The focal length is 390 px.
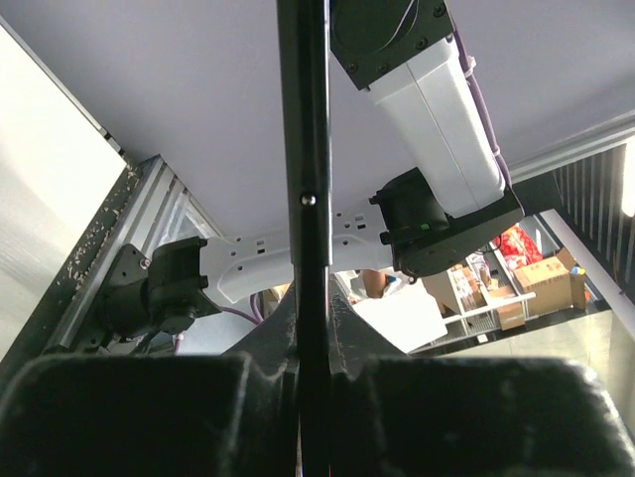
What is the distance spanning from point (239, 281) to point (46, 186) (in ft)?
0.868

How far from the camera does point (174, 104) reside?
2.022ft

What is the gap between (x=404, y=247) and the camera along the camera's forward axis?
1.195ft

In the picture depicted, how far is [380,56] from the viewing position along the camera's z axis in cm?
20.7

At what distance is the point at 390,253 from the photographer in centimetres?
37.1

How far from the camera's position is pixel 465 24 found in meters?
0.539

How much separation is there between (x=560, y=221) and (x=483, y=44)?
359.3cm

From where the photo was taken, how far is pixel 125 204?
0.572 metres

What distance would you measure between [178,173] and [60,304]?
343 mm

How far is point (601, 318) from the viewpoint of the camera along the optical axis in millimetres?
3245

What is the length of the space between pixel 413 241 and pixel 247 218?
48.6 cm

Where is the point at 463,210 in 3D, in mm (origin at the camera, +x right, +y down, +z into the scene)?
(125, -23, 337)

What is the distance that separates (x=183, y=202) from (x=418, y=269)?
47.3 cm

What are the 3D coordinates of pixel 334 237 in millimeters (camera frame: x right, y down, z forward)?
(14, 0, 372)

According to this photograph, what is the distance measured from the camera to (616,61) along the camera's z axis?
589 mm

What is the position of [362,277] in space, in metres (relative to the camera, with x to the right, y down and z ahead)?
(0.170, 0.164, 1.550)

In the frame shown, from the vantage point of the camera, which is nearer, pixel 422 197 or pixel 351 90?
pixel 422 197

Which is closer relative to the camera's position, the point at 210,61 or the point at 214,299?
the point at 214,299

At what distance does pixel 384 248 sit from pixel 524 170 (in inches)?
18.23

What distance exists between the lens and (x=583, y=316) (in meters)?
3.316
